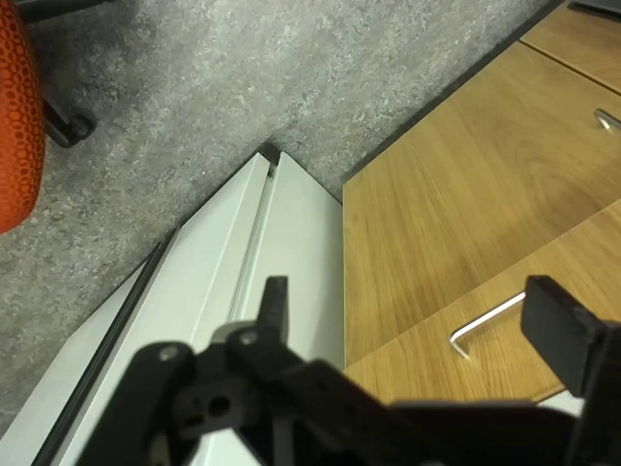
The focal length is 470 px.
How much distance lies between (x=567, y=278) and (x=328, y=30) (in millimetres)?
786

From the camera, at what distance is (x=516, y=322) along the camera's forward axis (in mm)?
432

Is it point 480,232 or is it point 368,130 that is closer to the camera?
point 480,232

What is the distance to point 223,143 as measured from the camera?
3.836ft

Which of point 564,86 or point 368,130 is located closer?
point 564,86

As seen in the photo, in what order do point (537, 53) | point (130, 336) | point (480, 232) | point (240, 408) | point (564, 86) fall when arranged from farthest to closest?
point (537, 53)
point (130, 336)
point (564, 86)
point (480, 232)
point (240, 408)

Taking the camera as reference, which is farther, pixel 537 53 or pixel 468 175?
pixel 537 53

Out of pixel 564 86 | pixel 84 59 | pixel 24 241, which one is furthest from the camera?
pixel 24 241

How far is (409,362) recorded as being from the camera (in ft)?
1.618

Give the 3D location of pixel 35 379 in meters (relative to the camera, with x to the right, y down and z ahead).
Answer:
(-0.908, 0.484, 1.570)

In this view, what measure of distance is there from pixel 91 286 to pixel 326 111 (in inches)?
33.96

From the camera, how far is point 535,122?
0.670m

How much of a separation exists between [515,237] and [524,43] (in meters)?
0.519

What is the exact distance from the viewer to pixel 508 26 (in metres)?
0.994

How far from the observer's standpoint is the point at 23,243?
1329mm

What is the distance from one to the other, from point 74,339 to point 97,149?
0.483m

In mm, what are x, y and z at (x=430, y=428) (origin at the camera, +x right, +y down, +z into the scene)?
(22, 36, 87)

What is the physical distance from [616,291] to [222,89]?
0.927 metres

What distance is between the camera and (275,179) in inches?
39.98

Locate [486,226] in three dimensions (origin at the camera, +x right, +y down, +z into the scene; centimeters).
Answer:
(22.0, -0.8, 59.3)

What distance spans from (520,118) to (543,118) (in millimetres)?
46

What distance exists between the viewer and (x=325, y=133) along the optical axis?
114.6 centimetres

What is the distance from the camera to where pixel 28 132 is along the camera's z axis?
0.700 m
